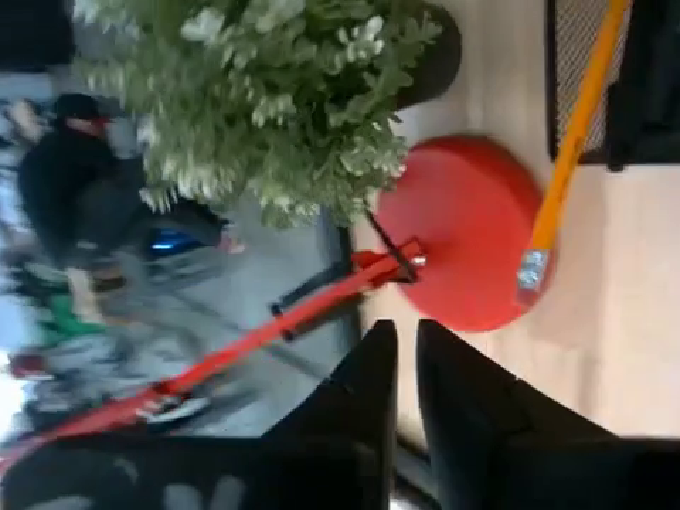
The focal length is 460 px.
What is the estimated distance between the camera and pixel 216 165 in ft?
0.700

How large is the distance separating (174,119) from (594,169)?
0.736 ft

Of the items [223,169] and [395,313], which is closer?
[223,169]

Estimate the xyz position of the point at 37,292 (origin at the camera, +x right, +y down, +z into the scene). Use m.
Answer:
(-2.012, 0.251, 3.097)

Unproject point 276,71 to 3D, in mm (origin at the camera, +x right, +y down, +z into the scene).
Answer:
(-27, -78, 197)

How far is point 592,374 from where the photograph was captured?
292 mm

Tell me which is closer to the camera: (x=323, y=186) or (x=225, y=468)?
(x=225, y=468)

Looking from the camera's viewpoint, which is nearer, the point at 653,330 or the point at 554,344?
the point at 653,330

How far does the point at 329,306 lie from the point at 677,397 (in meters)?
0.216

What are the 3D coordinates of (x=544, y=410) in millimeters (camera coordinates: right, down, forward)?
(28, 21, 62)

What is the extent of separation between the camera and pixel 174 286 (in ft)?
10.336

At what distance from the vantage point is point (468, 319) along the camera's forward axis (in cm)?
33.0

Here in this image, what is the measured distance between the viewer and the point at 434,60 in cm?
28.9

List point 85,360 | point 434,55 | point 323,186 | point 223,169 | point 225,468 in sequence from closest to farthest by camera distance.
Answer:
point 225,468
point 223,169
point 323,186
point 434,55
point 85,360

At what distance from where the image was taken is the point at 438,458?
84mm

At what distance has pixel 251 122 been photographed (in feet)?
0.685

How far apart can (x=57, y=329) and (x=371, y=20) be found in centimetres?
360.1

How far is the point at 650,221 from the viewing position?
242mm

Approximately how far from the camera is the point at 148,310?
3.226m

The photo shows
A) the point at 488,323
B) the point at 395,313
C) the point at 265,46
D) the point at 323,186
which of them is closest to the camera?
the point at 265,46

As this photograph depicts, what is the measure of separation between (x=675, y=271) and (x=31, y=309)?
11.965 feet

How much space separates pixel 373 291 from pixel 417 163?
0.314 ft

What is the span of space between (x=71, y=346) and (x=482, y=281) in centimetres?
353.7
